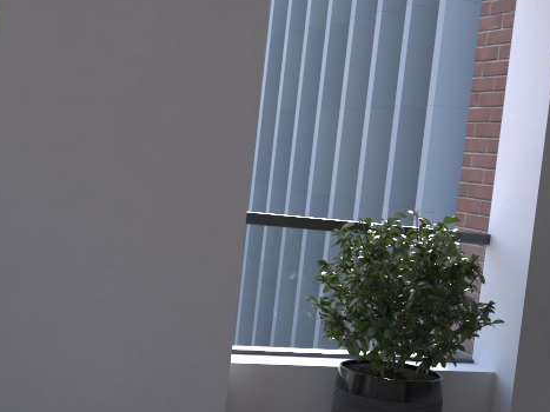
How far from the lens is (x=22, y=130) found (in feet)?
12.1

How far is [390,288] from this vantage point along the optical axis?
3939 mm

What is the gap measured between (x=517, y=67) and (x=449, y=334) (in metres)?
1.46

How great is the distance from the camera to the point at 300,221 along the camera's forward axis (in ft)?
14.6

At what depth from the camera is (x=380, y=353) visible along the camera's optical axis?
4005 millimetres

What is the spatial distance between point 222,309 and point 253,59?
96 cm

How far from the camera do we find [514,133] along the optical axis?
468cm

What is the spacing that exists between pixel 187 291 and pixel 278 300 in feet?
2.03

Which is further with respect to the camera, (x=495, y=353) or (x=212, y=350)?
(x=495, y=353)

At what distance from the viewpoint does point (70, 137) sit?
3.76m

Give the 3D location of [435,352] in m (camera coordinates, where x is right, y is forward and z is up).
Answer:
(0.62, 4.05, -0.57)

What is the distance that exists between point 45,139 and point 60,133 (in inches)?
2.3

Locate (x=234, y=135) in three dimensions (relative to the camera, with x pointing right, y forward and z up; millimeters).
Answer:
(-152, 3972, 265)

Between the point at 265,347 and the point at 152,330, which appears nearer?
the point at 152,330

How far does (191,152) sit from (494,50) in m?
1.74

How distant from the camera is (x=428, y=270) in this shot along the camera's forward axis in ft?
12.9

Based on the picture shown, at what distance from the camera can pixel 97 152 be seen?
3.79 meters

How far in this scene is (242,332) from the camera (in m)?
4.41

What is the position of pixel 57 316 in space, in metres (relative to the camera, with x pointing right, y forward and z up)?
(-0.79, 3.79, -0.40)

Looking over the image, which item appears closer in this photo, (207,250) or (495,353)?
(207,250)

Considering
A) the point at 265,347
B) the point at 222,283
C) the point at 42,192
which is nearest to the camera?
the point at 42,192

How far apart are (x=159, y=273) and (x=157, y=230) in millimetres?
165

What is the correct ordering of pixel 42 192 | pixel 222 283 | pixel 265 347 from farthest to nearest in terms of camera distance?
pixel 265 347 > pixel 222 283 > pixel 42 192
